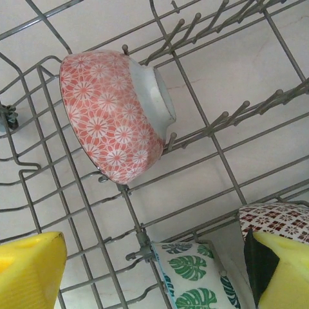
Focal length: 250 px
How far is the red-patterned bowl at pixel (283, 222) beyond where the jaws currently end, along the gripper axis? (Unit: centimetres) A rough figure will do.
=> Around 6 centimetres forward.
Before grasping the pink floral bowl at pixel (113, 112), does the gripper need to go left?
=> yep
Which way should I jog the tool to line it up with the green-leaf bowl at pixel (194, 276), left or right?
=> For the green-leaf bowl at pixel (194, 276), it's right.
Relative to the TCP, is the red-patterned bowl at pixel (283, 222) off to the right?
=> yep
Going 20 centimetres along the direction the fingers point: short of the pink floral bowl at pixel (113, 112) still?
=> nope
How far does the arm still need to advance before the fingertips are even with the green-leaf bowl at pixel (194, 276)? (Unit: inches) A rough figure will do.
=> 2 inches or so.
